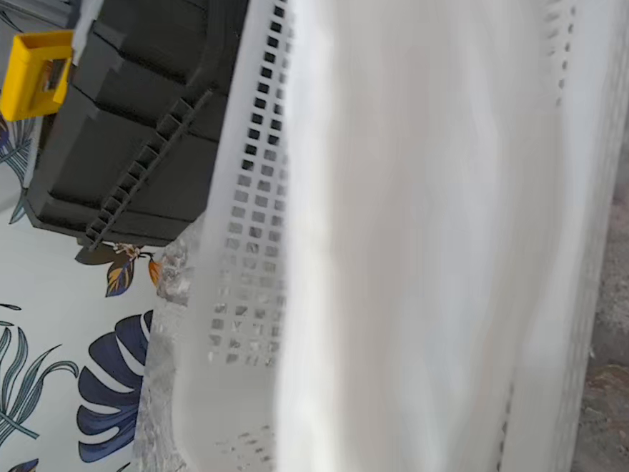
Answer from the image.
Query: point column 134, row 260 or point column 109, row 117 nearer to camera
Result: I'd say point column 109, row 117.
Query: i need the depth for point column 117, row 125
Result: Maybe 18.6 inches.
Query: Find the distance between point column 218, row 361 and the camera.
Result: Estimated at 13.5 inches.
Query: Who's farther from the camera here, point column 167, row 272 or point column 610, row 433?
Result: point column 167, row 272
